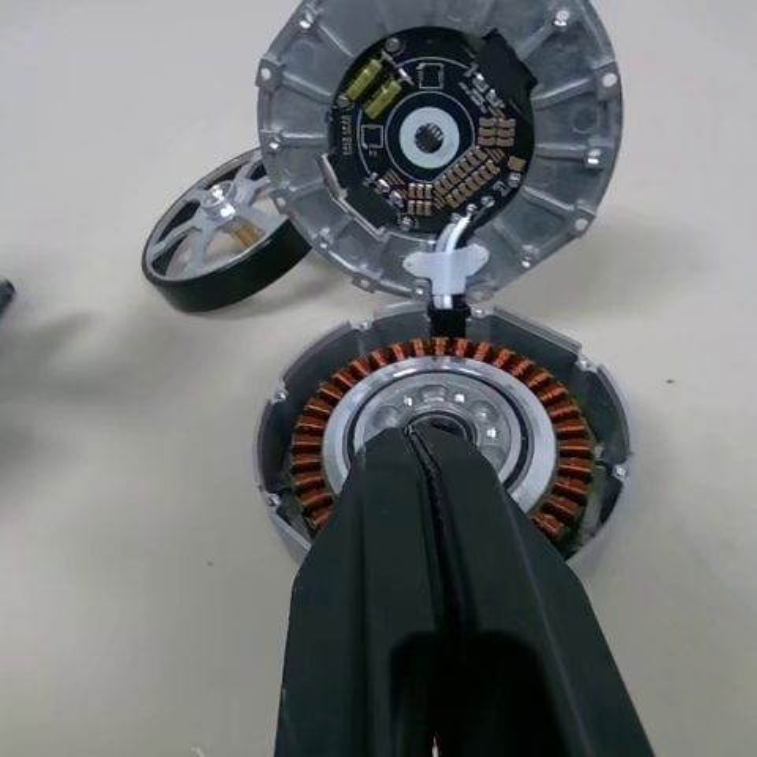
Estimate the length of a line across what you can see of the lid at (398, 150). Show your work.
Physical size ≈ 9.1 cm
Opposite edges: (262, 150), (617, 150)
Size in the image = 617 - 262 = 355 px
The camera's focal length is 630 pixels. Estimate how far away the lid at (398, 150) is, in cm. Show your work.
Distance = focal length × physical size / size in the image = 630 × 9.1 / 355 = 16.1 cm
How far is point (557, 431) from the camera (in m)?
0.16
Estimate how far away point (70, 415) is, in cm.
22.1
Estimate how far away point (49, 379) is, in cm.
23.5
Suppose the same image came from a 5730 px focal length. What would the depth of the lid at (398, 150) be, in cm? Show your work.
Distance = focal length × physical size / size in the image = 5730 × 9.1 / 355 = 146.9 cm
